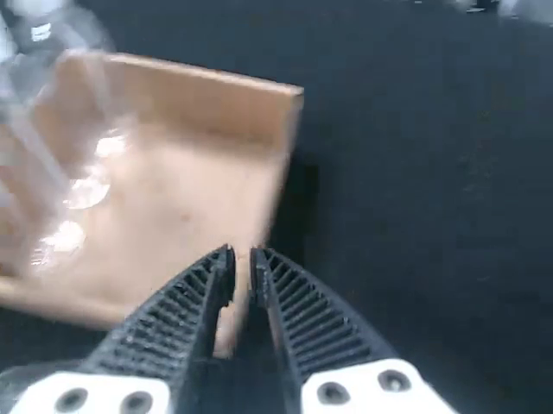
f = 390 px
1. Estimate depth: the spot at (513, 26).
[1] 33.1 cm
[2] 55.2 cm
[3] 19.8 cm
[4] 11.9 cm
[1] 33.1 cm
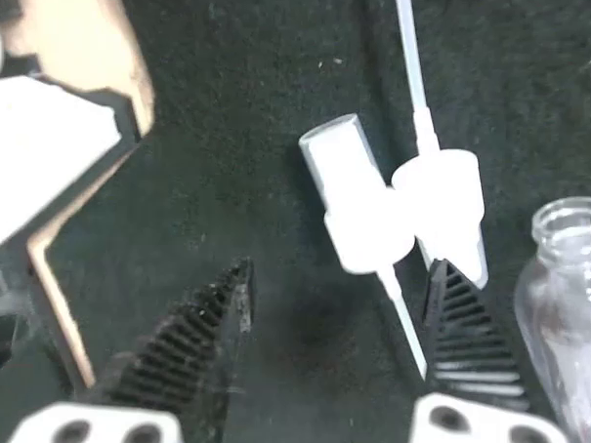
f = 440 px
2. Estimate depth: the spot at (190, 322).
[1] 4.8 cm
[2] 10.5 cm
[2] 10.5 cm
